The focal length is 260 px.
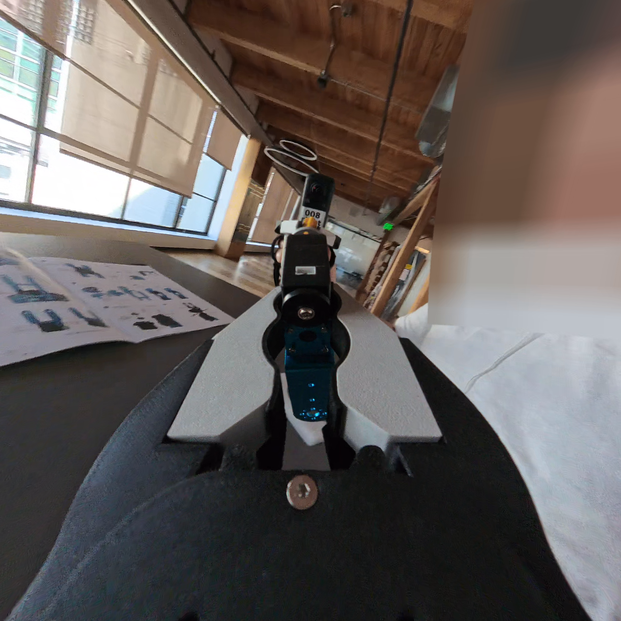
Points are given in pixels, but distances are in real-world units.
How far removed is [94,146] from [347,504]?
4699mm

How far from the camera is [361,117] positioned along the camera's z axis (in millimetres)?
4271

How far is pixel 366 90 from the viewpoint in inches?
125.15

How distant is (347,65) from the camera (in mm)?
3149

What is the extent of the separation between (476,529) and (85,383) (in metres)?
0.323

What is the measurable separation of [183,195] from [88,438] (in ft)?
18.347

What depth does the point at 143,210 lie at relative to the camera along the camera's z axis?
174.59 inches

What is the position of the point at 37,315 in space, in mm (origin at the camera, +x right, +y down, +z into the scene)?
(-308, 6, 294)

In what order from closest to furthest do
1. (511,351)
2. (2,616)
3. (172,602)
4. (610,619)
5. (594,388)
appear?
(172,602) < (2,616) < (610,619) < (594,388) < (511,351)

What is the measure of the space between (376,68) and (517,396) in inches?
163.23

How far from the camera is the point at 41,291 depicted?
33.6 cm

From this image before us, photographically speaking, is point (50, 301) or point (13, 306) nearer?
point (13, 306)

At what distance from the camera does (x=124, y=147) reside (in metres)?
3.585

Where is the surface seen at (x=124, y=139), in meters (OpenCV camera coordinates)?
(-2.514, -2.309, 3.512)

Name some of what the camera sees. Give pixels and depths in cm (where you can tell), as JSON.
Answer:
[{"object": "open printed booklet", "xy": [101, 295], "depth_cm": 40.7}, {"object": "dark table", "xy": [67, 420], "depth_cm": 21.2}, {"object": "yellow handle", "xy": [310, 222]}, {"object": "blue metal bracket", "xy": [310, 376], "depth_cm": 12.0}, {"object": "black servo block", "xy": [304, 265], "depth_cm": 11.0}]

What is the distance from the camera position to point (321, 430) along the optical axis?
0.304m

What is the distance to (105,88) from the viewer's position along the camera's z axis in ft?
9.990

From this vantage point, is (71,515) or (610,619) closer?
(71,515)
